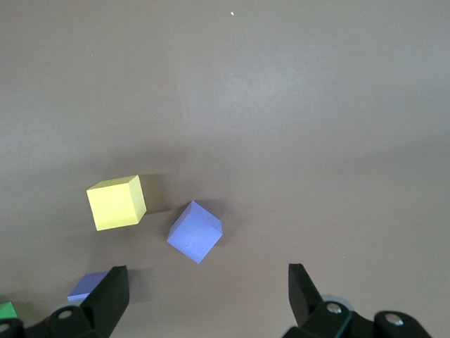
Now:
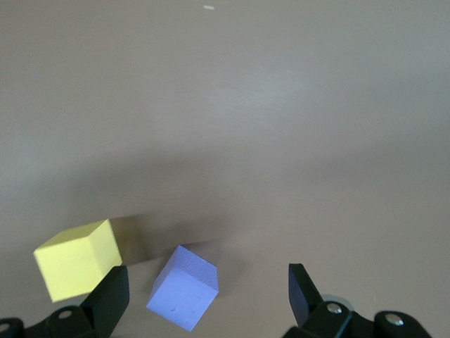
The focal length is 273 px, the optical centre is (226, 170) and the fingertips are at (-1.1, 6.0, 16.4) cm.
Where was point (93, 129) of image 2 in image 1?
[134, 102]
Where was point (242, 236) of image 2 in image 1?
[243, 199]
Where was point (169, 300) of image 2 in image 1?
[184, 238]
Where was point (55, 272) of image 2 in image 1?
[100, 208]
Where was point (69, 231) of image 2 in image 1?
[107, 181]
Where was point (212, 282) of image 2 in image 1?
[218, 228]
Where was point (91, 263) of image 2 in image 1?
[127, 205]
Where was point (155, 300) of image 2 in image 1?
[173, 237]
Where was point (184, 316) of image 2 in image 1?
[195, 251]
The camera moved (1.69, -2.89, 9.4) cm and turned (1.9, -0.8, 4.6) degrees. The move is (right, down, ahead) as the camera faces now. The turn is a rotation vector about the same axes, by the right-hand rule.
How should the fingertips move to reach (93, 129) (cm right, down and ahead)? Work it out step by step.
In image 1: (134, 102)
Lens distortion: small
With the camera's turn undone = (134, 102) rotated by (-1.9, 0.8, -4.6) degrees = (134, 119)
Shift in x = 134 - 93 = 41 px
Pixels from centre = 134 - 226 = -92 px
Depth = (focal length × move right - pixels from centre × move ahead) / shift = (273 × 1.69 - (-92) × 9.4) / 41 = (461.37 - (-864.8)) / 41 = 1326.17 / 41 = 32.3 cm
Right of the camera = (x - centre x) × depth / focal length = (93 - 226) × 32.3 / 273 = -15.7 cm
Down from the camera = (y - centre y) × depth / focal length = (129 - 170) × 32.3 / 273 = -4.9 cm
Offset = (right, down, depth) - fingertips = (-15.7, -4.9, 32.3) - (-1.1, 6.0, 16.4) = (-14.6, -10.9, 15.9) cm
Would closing now pinch that exact spot? no
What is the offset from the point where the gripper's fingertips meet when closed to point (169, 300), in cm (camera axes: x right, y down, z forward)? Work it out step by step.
In image 1: (184, 238)
Lens distortion: small
With the camera's turn undone = (184, 238) rotated by (-1.9, 0.8, -4.6) degrees = (194, 251)
Shift in y = 251 - 300 = -49 px
Pixels from centre = 251 - 170 = 81 px
Depth = (focal length × move down - pixels from centre × move ahead) / shift = (273 × (-2.89) - 81 × 9.4) / (-49) = (-788.97 - 761.4) / (-49) = -1550.37 / (-49) = 31.6 cm
Right of the camera ≈ -6.7 cm
Down from the camera ≈ 15.2 cm
Offset = (right, down, depth) - fingertips = (-6.7, 15.2, 31.6) - (-1.1, 6.0, 16.4) = (-5.6, 9.2, 15.2) cm
Would closing now pinch that exact spot? no
